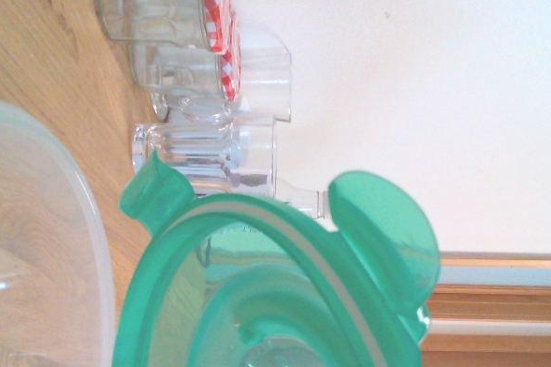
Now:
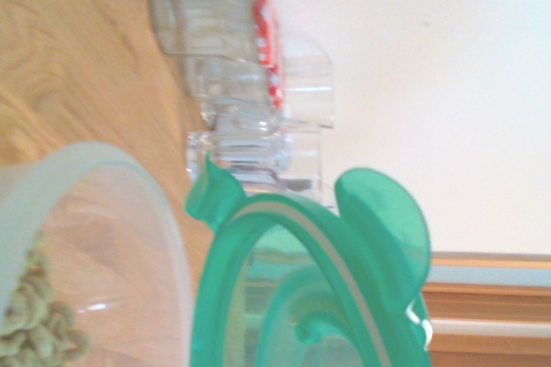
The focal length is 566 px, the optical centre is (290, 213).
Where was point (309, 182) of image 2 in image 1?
[264, 177]
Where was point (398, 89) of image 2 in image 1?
[359, 86]
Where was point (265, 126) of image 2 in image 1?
[218, 119]
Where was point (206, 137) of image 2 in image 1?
[154, 128]
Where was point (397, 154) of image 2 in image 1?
[358, 153]
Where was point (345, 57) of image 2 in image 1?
[305, 51]
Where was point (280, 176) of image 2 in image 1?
[231, 170]
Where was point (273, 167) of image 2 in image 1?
[224, 160]
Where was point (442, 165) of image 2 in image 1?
[404, 165]
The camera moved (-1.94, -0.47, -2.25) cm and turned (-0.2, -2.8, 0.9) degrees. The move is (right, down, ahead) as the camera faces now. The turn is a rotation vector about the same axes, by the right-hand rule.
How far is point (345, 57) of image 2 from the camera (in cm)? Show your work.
Match in image 1: (305, 51)
Lens distortion: small
Corrected for the turn = (305, 51) rotated by (0.2, 2.8, -0.9) degrees = (330, 48)
Parallax in x = 330 - 345 = -15 px
Pixels from centre = 330 - 290 = 40 px
Depth = (focal length * move right - pixels from centre * move ahead) / parallax = (566 * (-1.94) - 40 * (-2.25)) / (-15) = (-1098.04 - (-90)) / (-15) = -1008.04 / (-15) = 67.2 cm
